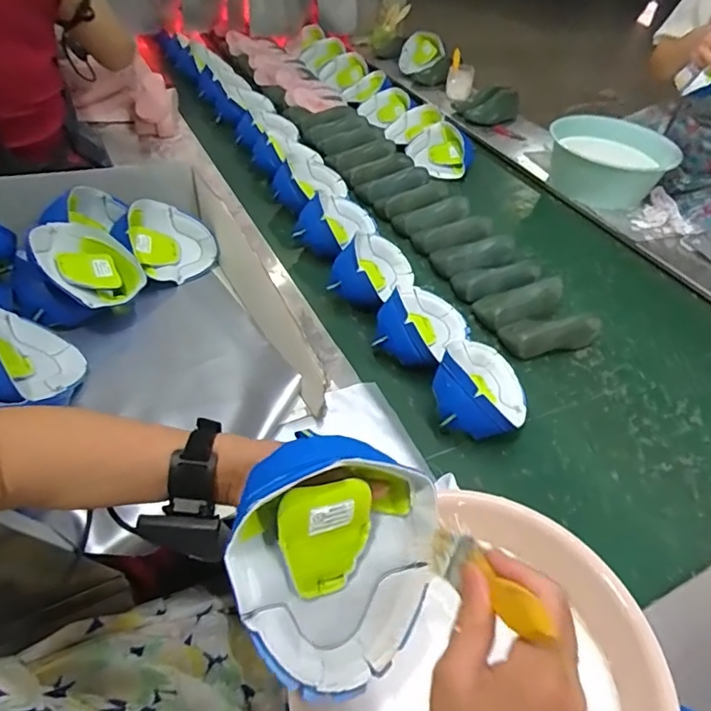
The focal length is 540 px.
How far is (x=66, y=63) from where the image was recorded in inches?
54.50

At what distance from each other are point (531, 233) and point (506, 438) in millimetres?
698

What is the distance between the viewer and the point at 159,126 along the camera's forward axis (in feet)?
4.325

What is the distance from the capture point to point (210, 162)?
1.330m

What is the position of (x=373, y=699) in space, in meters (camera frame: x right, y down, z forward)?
(0.015, 0.291, 0.455)

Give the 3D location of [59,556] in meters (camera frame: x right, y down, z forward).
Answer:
(-0.314, 0.213, 0.569)

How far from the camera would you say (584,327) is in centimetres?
95.3

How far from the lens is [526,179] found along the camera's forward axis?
58.20 inches

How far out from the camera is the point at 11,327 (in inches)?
28.92

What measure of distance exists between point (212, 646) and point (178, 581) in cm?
11.3

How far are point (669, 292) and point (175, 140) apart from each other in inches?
47.84

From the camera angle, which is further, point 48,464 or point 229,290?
point 229,290

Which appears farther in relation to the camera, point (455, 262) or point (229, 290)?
point (455, 262)

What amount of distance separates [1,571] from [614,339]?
1002 millimetres

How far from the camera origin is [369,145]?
136.9 centimetres

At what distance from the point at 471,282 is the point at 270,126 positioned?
2.621 ft

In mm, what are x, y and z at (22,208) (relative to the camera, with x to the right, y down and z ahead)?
(-582, -257, 937)

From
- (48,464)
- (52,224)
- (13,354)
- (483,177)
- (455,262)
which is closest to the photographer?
(48,464)

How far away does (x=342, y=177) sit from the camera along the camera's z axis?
4.212 ft

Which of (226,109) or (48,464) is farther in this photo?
(226,109)

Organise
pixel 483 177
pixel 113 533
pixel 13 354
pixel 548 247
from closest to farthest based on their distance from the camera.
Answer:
pixel 113 533 → pixel 13 354 → pixel 548 247 → pixel 483 177

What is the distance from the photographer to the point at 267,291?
888 millimetres

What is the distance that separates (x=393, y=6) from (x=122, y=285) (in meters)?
1.838
